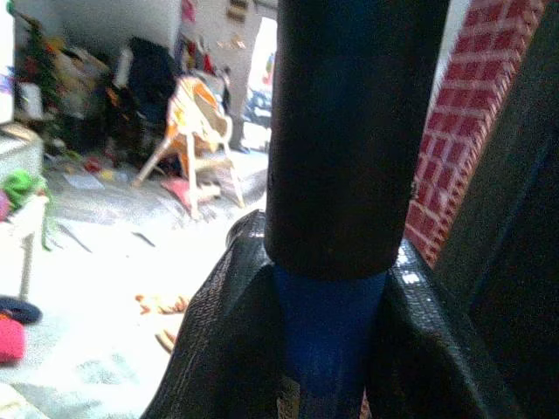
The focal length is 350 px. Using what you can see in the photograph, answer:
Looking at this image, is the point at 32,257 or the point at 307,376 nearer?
the point at 307,376

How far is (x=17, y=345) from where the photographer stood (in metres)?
1.00

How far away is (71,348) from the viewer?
108.5 cm

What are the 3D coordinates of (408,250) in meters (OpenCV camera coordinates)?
(0.025, 0.009, 0.070)

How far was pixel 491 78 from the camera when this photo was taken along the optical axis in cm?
61.5

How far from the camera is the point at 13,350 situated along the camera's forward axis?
3.237 feet

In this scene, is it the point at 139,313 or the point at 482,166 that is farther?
the point at 139,313

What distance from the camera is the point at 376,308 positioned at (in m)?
0.06

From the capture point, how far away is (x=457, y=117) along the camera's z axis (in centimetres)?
67.3

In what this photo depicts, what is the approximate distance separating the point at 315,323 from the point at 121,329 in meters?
1.33

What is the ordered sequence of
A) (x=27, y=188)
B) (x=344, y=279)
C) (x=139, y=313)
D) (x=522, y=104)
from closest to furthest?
(x=344, y=279), (x=522, y=104), (x=27, y=188), (x=139, y=313)

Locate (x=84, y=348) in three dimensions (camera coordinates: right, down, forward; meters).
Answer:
(-0.602, 0.449, 1.097)

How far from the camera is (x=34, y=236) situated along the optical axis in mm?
1101

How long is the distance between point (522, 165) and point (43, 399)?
122.1 cm

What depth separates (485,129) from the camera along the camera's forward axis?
61.5 cm

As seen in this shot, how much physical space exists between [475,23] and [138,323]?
129.0 centimetres

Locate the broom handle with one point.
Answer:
(348, 131)
